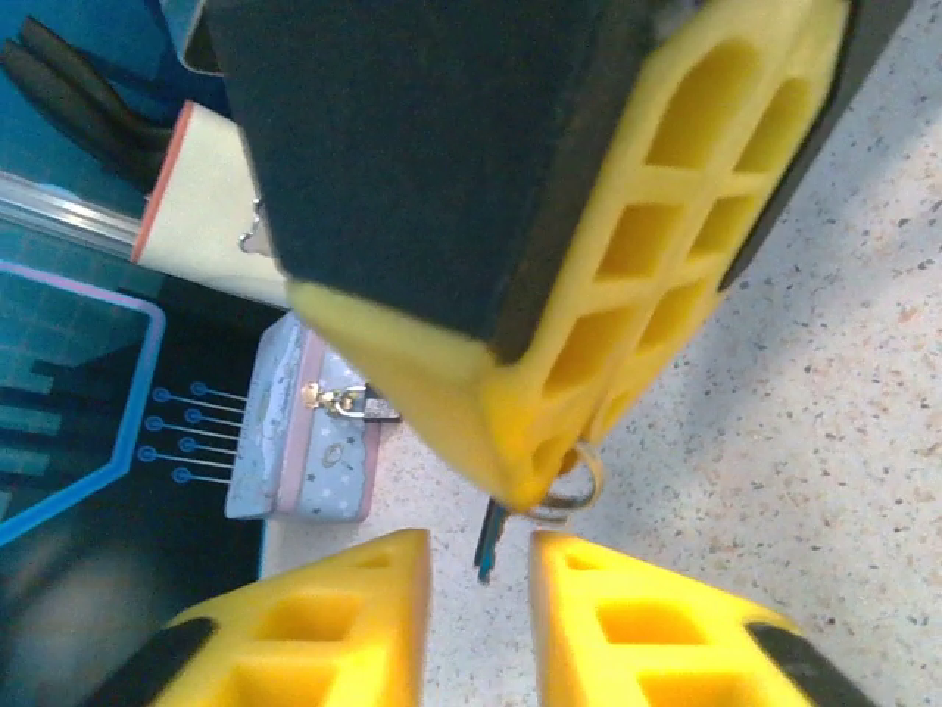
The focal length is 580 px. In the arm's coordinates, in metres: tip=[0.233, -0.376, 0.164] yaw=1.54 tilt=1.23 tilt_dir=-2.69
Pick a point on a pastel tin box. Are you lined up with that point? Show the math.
Pastel tin box: pixel (305, 463)
Spot straight below the gripper: (876, 617)
Error right in the image ≈ -0.321 m
Error up in the image ≈ 0.117 m
Image right, in the arm's axes = (cos(yaw), sin(yaw)) = (cos(1.54), sin(1.54)) = (0.031, 1.000)
Image up, in the arm's axes = (-sin(yaw), cos(yaw)) = (-1.000, 0.031)
Move = error right × image right + error up × image up = -0.321 × (0.031, 1.000) + 0.117 × (-1.000, 0.031) = (-0.127, -0.317) m
New position = tip + move = (0.233, -0.376) + (-0.127, -0.317) = (0.106, -0.693) m
Length of the move = √((-0.127)² + (-0.317)²) = 0.341 m
Lined up (within 0.02 m)? 0.341 ≥ 0.02, so no
